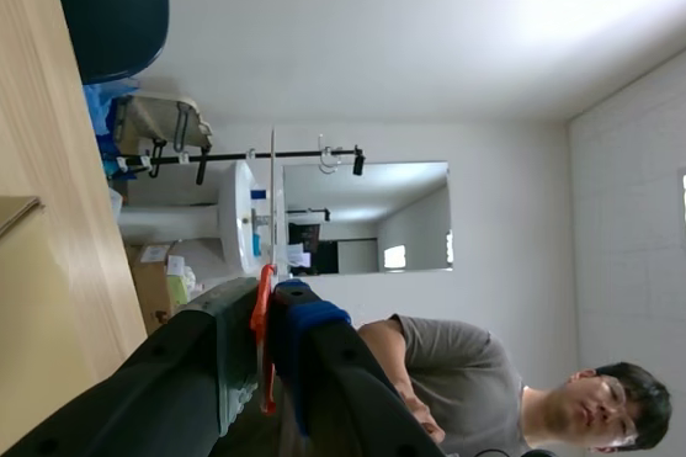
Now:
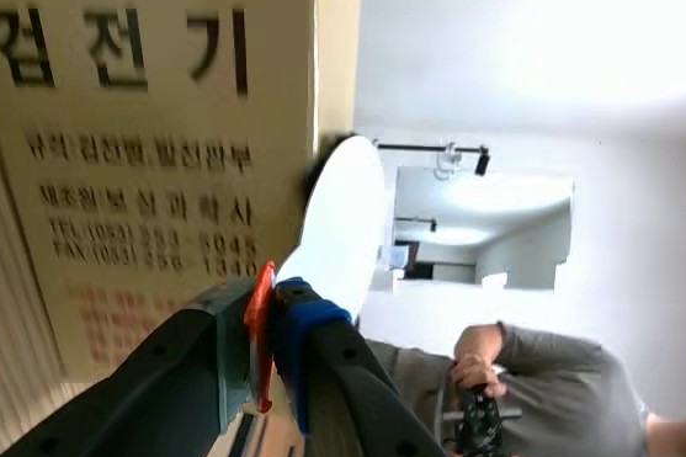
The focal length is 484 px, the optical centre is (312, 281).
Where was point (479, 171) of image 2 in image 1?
[356, 172]
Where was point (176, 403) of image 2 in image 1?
on the gripper
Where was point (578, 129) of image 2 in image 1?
[445, 115]
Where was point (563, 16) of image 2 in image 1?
[413, 19]
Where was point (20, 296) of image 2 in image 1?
out of view
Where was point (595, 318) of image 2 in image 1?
[481, 289]
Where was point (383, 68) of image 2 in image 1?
[250, 74]
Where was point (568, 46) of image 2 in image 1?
[422, 45]
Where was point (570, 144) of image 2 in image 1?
[440, 129]
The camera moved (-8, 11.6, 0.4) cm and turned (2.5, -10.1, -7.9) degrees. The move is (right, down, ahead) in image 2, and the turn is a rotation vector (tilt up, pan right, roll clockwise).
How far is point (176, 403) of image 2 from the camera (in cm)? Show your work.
Match in image 1: it moves with the camera, so can't triangulate
Estimated depth ~ 8.2 cm
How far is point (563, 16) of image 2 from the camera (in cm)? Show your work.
Match in image 1: (413, 19)
Lens distortion: small
Corrected for the turn = (413, 19) rotated by (-2.5, 10.1, 7.9) degrees = (539, 54)
Disparity in y = 54 - 16 = 38 px
Pixels from centre = 54 - 281 = -227 px
Depth = (focal length * move down - pixels from centre * move ahead) / disparity = (484 * 11.6 - (-227) * 0.4) / 38 = (5614.4 - (-90.8)) / 38 = 5705.2 / 38 = 150.1 cm
